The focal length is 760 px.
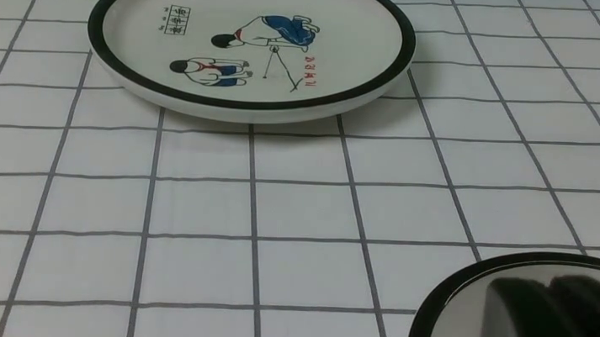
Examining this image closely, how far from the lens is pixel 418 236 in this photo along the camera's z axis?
1.115 feet

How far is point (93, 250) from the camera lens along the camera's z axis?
0.316 meters

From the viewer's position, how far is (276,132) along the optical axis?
396 millimetres

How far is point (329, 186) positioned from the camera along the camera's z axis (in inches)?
14.33

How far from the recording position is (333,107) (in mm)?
381

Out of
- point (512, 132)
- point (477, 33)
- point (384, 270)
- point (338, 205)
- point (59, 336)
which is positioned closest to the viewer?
point (59, 336)

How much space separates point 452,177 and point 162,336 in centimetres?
16.7

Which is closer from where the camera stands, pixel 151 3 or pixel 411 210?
pixel 411 210

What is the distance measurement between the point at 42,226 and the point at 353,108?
164 mm

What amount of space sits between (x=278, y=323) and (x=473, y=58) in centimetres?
25.2

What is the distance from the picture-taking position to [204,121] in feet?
1.304

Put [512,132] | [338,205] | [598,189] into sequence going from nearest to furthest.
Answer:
[338,205] → [598,189] → [512,132]

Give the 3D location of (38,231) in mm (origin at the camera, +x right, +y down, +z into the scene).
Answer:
(-112, 27, 322)

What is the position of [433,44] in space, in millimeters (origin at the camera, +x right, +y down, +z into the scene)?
(85, -79, 487)

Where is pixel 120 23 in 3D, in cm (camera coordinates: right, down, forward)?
(-10.8, -8.7, 44.9)

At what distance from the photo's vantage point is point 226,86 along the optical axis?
16.34 inches

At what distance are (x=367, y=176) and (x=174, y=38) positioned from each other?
161 mm

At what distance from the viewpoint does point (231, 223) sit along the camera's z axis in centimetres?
33.6

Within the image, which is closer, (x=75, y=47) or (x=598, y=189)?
(x=598, y=189)

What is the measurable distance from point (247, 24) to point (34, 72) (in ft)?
0.444

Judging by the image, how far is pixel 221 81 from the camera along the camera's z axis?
1.377 ft

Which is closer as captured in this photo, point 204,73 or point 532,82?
point 204,73

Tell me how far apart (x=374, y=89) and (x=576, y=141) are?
0.364ft
